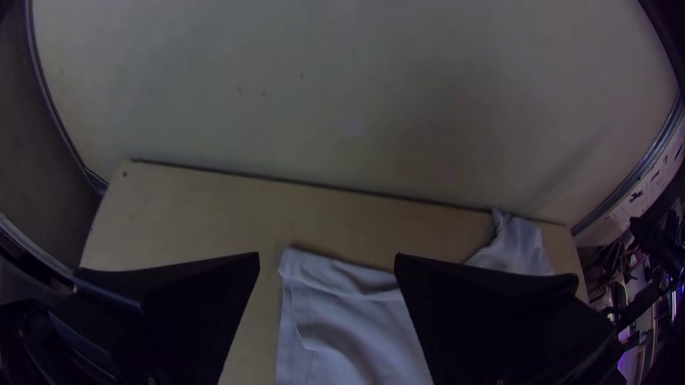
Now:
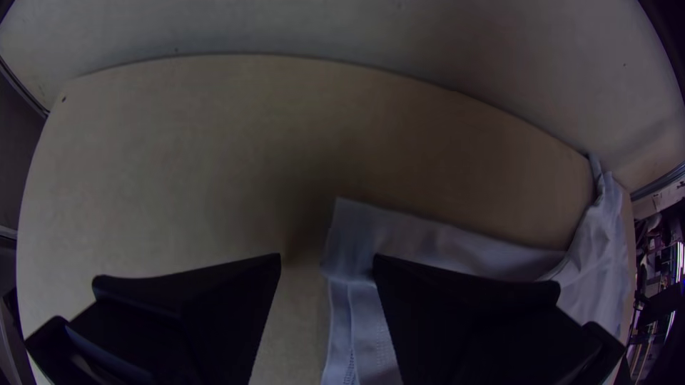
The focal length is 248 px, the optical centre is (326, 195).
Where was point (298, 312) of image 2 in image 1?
[272, 295]
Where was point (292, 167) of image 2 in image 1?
[270, 235]
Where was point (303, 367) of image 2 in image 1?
[273, 321]
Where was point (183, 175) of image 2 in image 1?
[221, 235]
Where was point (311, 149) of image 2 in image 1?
[278, 227]
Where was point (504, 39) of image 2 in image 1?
[383, 160]
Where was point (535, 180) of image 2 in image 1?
[418, 237]
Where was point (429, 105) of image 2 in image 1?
[339, 203]
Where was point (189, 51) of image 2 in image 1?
[215, 167]
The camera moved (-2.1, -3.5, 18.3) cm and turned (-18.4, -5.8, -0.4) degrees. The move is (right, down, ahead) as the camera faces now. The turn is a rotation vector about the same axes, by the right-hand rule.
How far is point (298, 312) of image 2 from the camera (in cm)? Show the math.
Same point in image 1: (272, 295)
Lens distortion: too large to triangulate
Depth by eye ≈ 11.7 cm
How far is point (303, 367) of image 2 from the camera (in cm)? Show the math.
Same point in image 1: (273, 321)
Lens distortion: too large to triangulate
Depth by eye ≈ 10.8 cm
